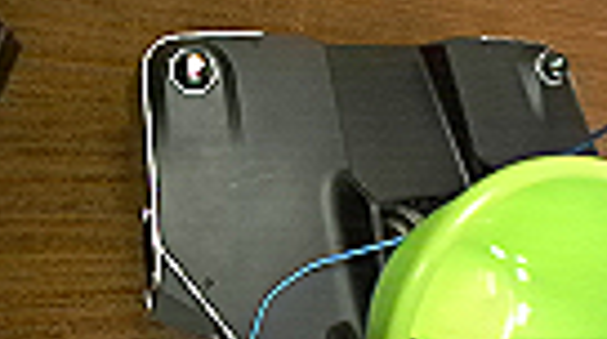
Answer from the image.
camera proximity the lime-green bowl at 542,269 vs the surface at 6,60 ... the lime-green bowl at 542,269
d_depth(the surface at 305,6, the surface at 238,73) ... 36.0 centimetres
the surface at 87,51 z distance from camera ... 70.3 centimetres
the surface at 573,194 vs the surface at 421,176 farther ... the surface at 421,176
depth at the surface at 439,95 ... 61.3 centimetres
